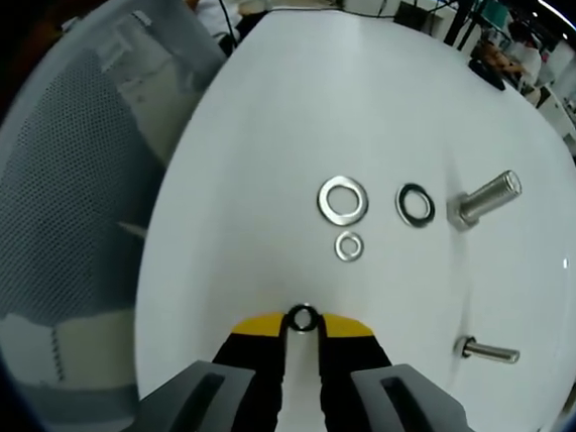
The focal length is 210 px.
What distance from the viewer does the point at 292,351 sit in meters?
0.11

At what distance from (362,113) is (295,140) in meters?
0.07

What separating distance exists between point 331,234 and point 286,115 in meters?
0.11

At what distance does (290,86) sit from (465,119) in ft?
0.69

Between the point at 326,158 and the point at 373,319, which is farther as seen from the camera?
the point at 326,158

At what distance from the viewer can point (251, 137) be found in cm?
16.0

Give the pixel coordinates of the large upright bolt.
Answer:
(485, 199)

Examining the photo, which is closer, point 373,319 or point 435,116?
point 373,319

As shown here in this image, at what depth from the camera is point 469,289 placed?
0.376 ft

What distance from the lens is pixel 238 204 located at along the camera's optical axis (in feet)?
0.47

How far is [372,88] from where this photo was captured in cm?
17.9

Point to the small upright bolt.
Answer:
[490,352]

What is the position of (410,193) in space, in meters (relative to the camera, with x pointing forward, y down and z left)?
(0.141, -0.017, -0.091)

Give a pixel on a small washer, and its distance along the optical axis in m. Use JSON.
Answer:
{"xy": [303, 317], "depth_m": 0.118}

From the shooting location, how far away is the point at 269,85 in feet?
0.60

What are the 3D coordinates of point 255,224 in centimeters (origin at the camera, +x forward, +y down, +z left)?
(13.8, 0.5, 2.1)

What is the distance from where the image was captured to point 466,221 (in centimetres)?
12.0

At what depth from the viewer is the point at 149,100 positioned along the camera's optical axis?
6.32 inches

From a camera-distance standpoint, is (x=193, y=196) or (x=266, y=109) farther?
(x=266, y=109)

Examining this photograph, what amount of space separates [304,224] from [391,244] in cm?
6.0
